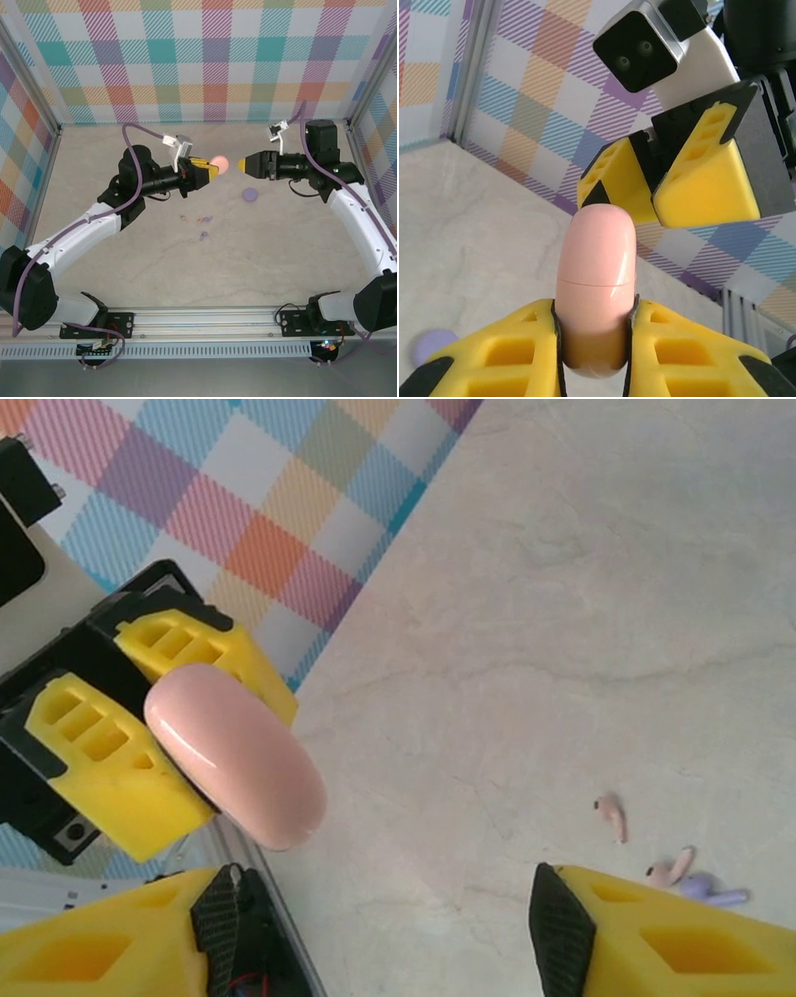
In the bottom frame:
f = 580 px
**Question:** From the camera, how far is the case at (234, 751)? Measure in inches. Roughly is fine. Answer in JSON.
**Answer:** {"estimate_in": 5}

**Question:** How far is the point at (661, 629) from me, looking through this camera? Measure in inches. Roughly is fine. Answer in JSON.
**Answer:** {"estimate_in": 17}

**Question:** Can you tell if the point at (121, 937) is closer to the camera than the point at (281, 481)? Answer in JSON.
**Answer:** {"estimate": true}

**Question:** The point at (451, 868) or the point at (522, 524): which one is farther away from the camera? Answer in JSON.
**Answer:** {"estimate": "point at (522, 524)"}

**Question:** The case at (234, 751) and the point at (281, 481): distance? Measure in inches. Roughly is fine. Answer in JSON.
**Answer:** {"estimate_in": 28}

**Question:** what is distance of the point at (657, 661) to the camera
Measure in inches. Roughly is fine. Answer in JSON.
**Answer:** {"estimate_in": 17}

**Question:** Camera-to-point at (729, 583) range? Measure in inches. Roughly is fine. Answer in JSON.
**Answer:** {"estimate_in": 16}

